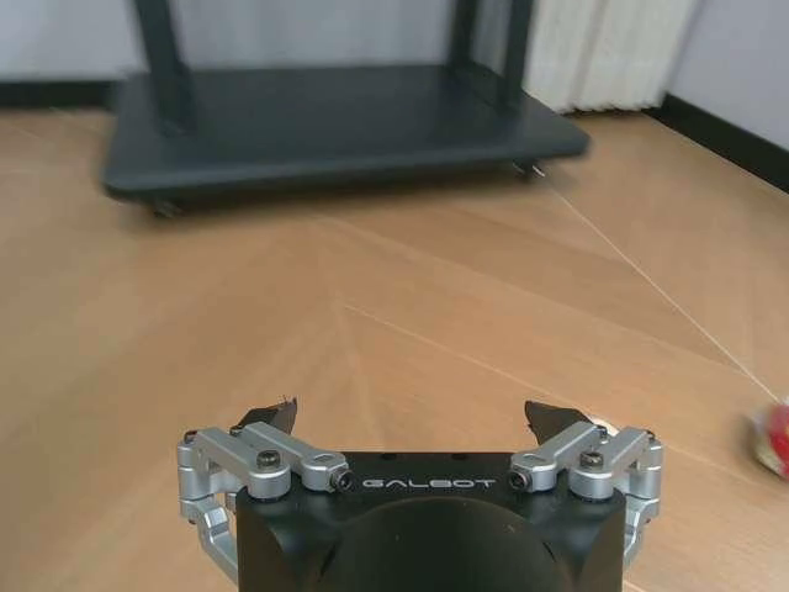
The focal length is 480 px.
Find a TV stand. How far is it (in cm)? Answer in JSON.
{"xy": [334, 130], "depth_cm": 70.8}
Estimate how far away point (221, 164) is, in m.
0.602
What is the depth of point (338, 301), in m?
0.551
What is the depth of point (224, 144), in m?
0.644
